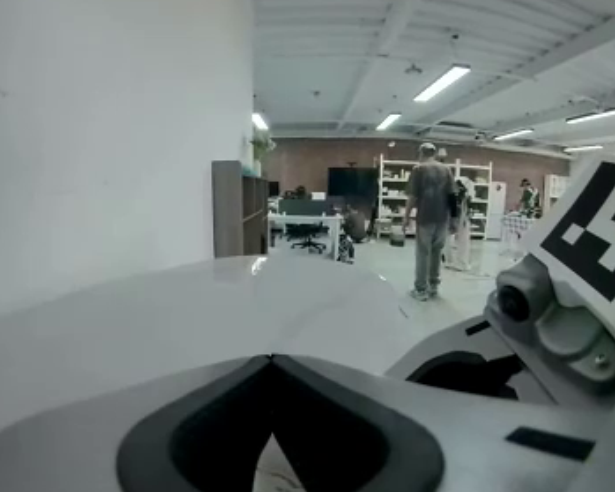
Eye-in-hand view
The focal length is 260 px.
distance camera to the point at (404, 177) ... 4.1 m.
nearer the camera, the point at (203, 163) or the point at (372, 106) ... The point at (203, 163).
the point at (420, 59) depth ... 2.5 m.
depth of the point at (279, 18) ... 1.9 m.
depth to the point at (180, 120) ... 0.7 m.
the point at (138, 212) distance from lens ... 0.6 m.
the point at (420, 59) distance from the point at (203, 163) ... 2.9 m.
